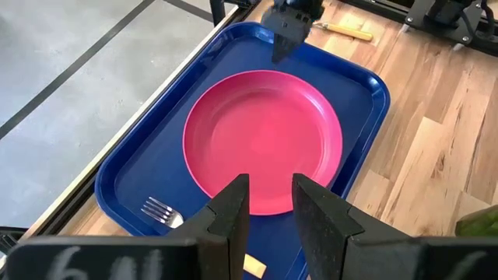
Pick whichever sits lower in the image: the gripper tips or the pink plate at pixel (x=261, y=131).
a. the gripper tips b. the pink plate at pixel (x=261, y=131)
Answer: a. the gripper tips
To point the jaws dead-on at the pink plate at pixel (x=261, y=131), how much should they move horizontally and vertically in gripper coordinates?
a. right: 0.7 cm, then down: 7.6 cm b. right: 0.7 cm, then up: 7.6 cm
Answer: a. right: 0.7 cm, then down: 7.6 cm
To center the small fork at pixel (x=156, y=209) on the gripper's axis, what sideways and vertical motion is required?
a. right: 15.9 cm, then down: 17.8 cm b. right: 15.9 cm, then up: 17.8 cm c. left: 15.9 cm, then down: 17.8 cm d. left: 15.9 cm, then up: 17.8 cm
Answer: c. left: 15.9 cm, then down: 17.8 cm
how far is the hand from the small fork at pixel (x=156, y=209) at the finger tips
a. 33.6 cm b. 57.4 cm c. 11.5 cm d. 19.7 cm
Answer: a. 33.6 cm
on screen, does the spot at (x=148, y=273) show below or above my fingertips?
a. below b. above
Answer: a. below
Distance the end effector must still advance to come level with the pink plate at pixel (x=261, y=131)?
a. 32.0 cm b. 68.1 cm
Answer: a. 32.0 cm
